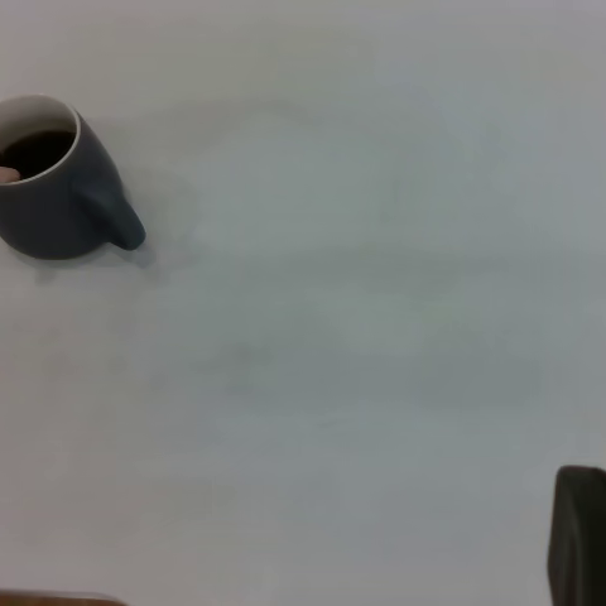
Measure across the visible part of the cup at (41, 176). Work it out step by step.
Physical size: about 11.4 cm
Edges: (4, 101), (81, 254)
Size in the image = sqrt((81 - 4)^2 + (254 - 101)^2) = 171 px
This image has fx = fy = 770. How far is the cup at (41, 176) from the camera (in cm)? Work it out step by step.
Distance = focal length * physical size / size in the image = 770 * 11.4 / 171 = 51.3 cm
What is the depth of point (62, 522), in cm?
47.6
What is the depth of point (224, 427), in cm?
50.5
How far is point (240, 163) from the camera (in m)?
0.612
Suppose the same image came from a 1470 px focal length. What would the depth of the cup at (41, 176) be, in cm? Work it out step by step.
Distance = focal length * physical size / size in the image = 1470 * 11.4 / 171 = 98.0 cm
